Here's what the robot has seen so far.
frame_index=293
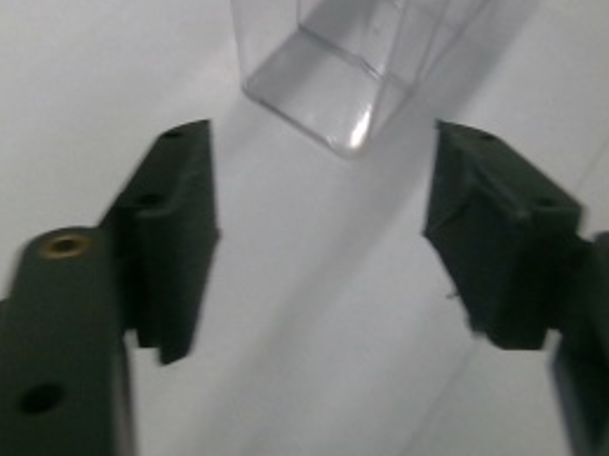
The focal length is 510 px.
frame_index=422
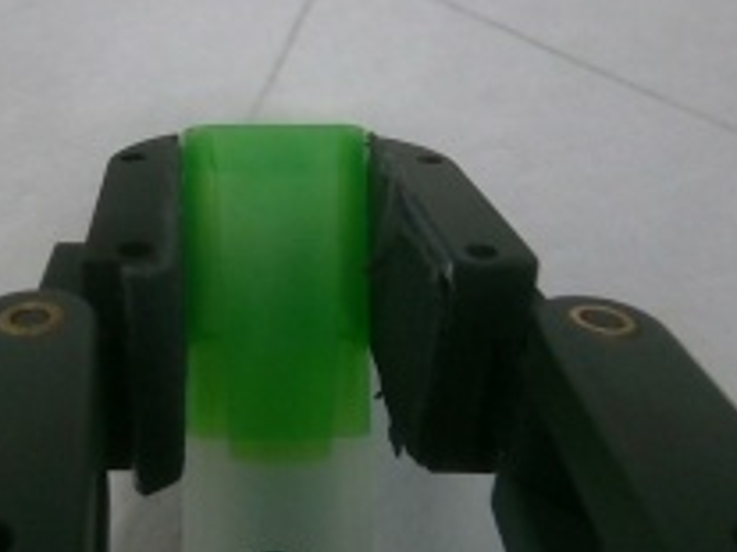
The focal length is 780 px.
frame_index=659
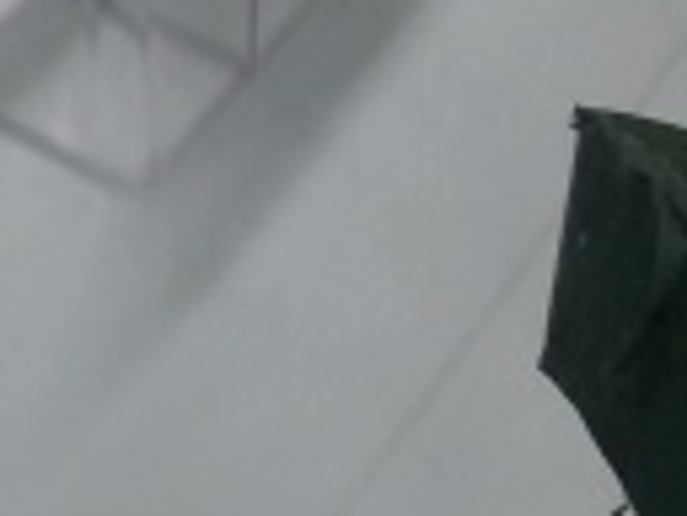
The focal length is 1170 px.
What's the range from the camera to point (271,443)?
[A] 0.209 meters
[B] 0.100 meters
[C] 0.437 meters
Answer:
A
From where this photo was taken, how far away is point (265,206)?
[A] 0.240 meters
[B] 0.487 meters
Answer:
A
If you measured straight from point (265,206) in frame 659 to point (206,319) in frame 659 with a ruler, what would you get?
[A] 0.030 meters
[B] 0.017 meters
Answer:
A
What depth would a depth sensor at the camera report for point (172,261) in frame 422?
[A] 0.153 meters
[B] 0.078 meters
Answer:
B
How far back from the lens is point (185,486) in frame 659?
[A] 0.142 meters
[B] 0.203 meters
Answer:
B
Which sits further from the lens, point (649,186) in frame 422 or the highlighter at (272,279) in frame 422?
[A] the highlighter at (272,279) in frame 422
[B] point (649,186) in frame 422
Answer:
B
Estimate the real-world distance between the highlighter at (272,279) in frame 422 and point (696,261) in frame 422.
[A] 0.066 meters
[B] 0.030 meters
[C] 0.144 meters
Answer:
A
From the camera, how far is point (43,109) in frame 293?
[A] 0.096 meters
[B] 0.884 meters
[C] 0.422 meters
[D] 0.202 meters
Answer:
D
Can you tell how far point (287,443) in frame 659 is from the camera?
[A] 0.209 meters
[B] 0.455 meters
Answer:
A
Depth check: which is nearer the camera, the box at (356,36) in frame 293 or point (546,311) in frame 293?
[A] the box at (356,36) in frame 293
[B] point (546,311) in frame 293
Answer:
B
